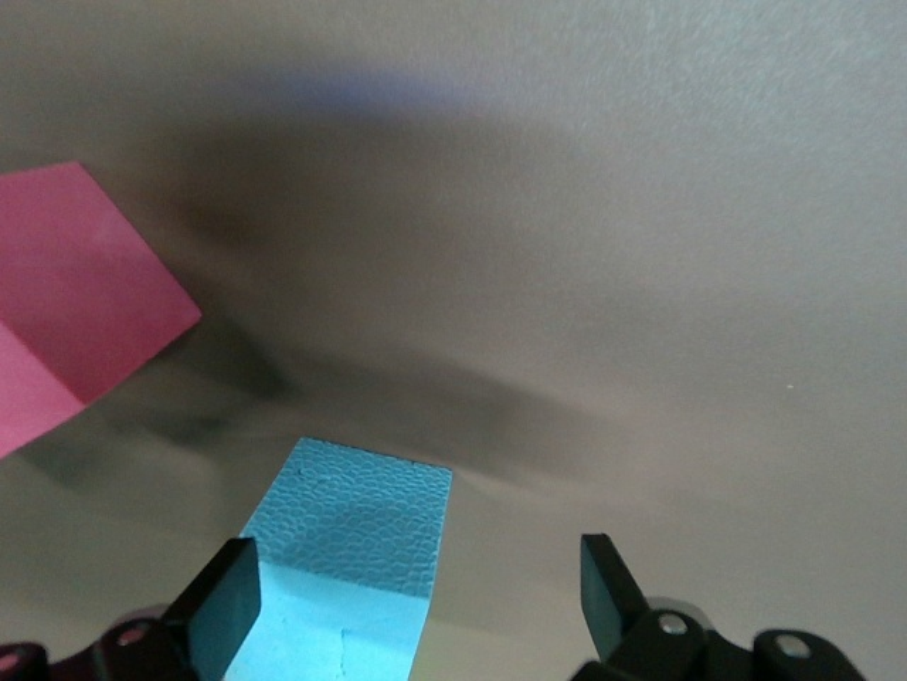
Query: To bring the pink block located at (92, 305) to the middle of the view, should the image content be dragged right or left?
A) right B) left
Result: A) right
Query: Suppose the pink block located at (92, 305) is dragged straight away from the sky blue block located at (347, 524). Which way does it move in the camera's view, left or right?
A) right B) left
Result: B) left
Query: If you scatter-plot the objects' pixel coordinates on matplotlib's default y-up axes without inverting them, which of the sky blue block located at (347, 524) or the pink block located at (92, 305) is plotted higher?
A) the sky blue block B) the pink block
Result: A) the sky blue block
